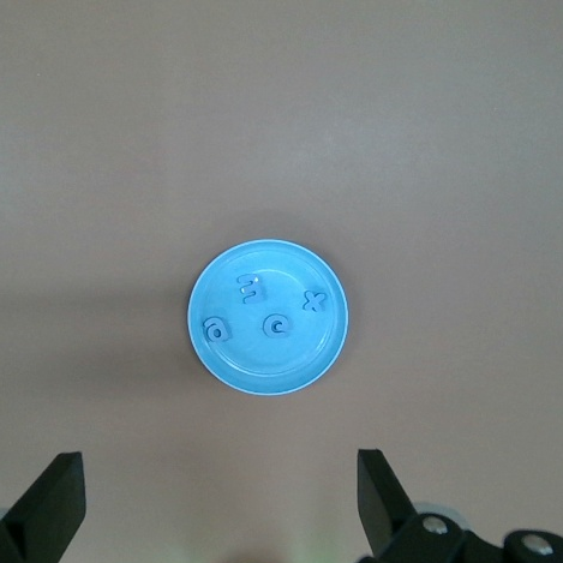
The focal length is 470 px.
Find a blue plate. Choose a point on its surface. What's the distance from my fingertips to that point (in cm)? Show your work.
Where the fingertips would meet: pixel (220, 459), depth ≈ 16.4 cm
Blue plate: pixel (268, 303), depth ≈ 59.1 cm
Ahead = object depth - fingertip depth = 59.1 - 16.4 = 42.7 cm
Right of the fingertips ≈ 3.2 cm
Down from the fingertips ≈ -4.3 cm
Total distance = √(ahead² + right² + down²) = √(42.7² + 3.2² + (-4.3)²) = 43.0 cm
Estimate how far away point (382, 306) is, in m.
0.592
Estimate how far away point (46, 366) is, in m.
0.617
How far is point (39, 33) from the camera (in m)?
0.545
